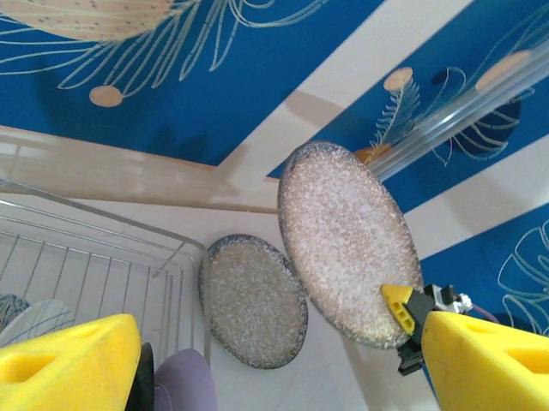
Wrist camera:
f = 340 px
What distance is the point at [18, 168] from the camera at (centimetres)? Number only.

45.5

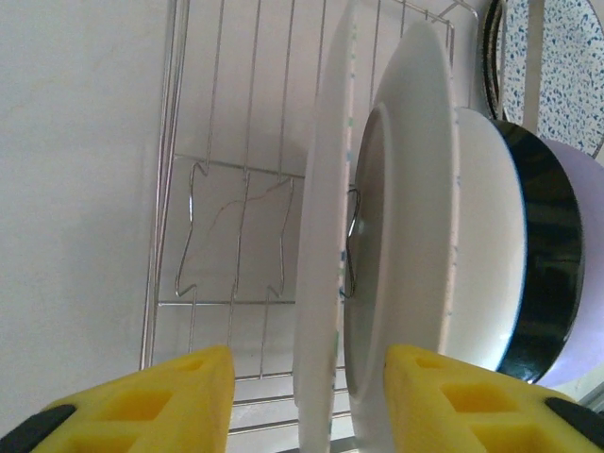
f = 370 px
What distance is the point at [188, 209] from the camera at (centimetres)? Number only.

29.4

